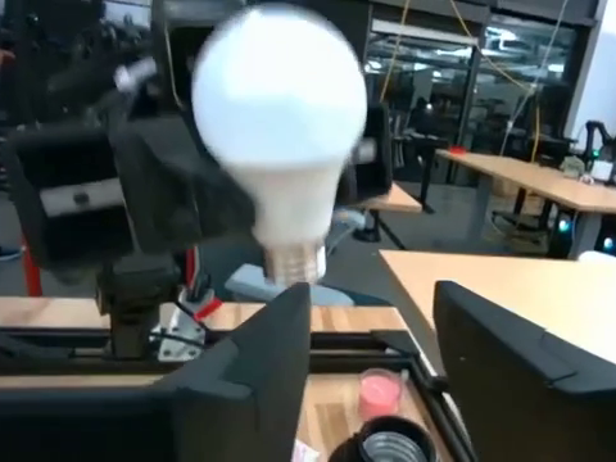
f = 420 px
Please report how much more distance separates the camera from pixel column 402, row 86 than from pixel column 16, row 431. Report lengths in centimeters. No need to be exact.
=> About 423 cm
distance camera pixel column 77, row 272
Report lengths in centimeters. No need to be exact.
=> About 20 cm
How far away does pixel column 317, row 257 sit from the point where this was shot? Report lengths in centimeters. No need to be exact.
=> About 16 cm
Measure how far pixel column 317, row 257 and pixel column 590, row 338 are from each other. Report lengths in centimeters. No need to be exact.
=> About 77 cm
From this vantage point, how far off is pixel column 590, row 338? Report lengths in centimeters. No need to be exact.
=> About 71 cm
quick q: pixel column 51, row 362 under 74 cm from the cam? Write 1 for yes and 0 for no.
=> 1
